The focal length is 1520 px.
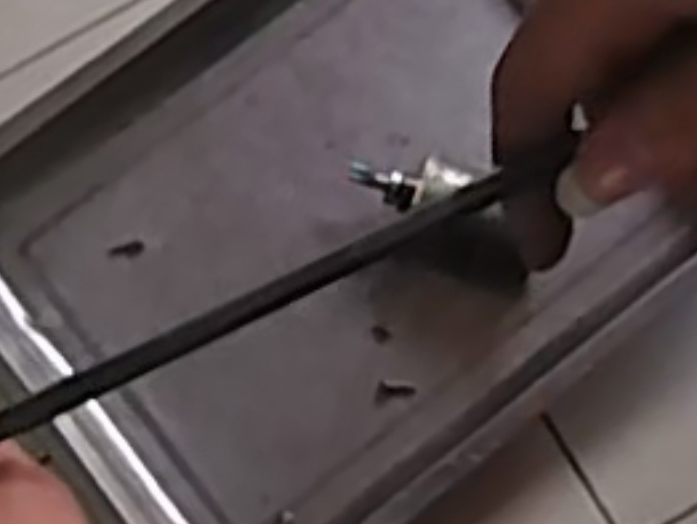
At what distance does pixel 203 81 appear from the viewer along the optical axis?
84.7cm

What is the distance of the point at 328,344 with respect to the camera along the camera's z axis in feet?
2.638

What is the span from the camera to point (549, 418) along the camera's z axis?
0.802 m

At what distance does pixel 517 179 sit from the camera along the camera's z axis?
0.325 metres

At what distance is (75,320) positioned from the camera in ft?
2.673

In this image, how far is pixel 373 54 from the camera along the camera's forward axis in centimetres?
84.1

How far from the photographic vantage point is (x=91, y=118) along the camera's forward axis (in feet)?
2.785

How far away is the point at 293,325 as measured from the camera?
800 mm

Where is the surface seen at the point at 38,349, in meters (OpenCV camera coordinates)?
(-0.161, 0.046, 0.803)

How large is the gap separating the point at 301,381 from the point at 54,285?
0.143m

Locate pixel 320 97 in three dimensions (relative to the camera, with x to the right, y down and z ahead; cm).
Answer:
(-1.5, -9.1, 84.0)

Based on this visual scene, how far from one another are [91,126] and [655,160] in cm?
57.3

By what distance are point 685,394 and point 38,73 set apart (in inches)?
15.68

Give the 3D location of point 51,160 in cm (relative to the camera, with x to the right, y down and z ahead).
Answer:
(-16.3, -5.6, 84.7)

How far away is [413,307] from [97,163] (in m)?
0.192

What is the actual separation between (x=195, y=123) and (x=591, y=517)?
0.302 meters

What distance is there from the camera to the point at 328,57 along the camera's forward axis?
842 mm

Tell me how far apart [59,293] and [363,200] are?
0.169 meters
